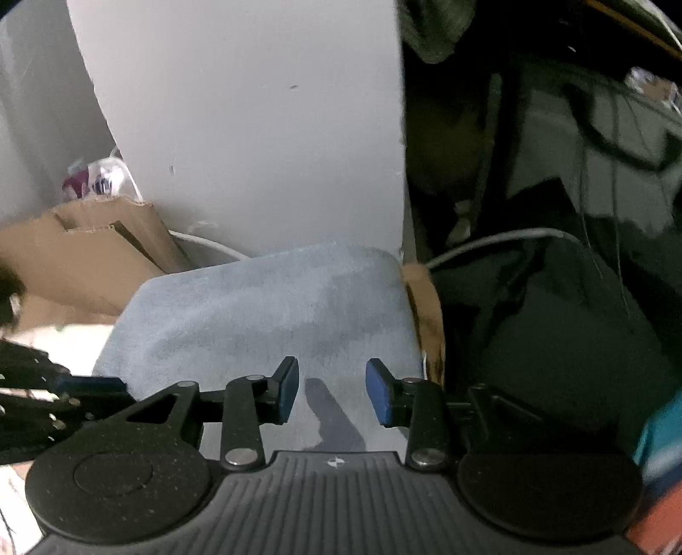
Prompt: Guess how far pixel [456, 161] is from the lens. (Unit: cm) Round it.
Response: Close to 42 cm.

Prompt: At what distance from the camera does pixel [545, 294] appear in cm? Round it.
Response: That's 22 cm.

Prompt: Which has the lower depth value, pixel [103, 297] or pixel [564, 94]?
Response: It looks like pixel [564, 94] is nearer.

Prompt: does pixel [591, 395] sit further than 30 cm away from the lens
Response: No

Prompt: How far would I have to move to get from pixel [456, 161] to pixel [564, 94] in a straight line in cm? Round it.
Response: I'd say 20 cm.

Prompt: Where along the depth axis is pixel [233, 174], counting from the camera in cm? Round it.
Response: The camera is 23 cm from pixel [233, 174].

